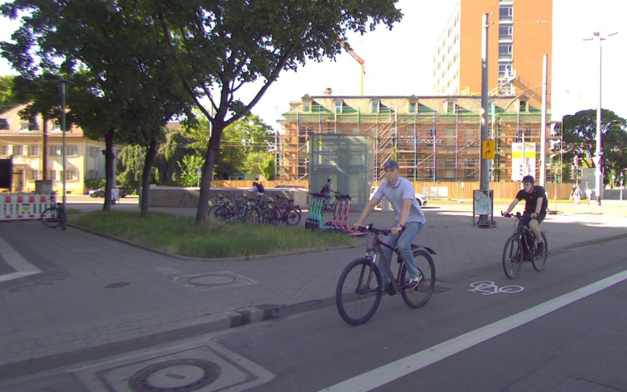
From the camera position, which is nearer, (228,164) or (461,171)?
(461,171)

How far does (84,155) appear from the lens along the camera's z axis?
59840 millimetres

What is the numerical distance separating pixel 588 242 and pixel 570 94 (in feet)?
53.9

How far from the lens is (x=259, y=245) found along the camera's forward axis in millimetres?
9029

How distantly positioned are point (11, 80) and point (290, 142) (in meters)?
42.1

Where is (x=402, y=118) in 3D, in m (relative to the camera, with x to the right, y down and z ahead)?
(12.40, -10.38, 60.08)

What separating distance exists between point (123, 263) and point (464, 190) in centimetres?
5067

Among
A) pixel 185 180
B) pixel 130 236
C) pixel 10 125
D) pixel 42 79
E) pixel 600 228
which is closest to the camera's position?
pixel 130 236

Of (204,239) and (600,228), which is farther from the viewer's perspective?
(600,228)

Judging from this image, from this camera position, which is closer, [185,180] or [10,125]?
[185,180]

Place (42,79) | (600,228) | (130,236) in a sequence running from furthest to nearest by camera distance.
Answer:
1. (42,79)
2. (600,228)
3. (130,236)

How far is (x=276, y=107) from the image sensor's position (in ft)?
199

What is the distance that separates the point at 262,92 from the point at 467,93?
54911 millimetres

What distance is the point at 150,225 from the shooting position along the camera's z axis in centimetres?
1351

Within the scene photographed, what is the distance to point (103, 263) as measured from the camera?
7.67m

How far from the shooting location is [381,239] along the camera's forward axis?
5.19 metres

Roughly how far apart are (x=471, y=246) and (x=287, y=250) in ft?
15.0

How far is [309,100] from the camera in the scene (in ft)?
201

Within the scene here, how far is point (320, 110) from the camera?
2349 inches

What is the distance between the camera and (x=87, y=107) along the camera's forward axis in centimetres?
1934

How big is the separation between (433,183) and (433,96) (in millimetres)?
15202

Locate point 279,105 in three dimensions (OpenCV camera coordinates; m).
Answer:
(-4.60, -11.95, 60.19)

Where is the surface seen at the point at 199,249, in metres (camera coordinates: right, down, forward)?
(-2.24, 1.01, 8.84)
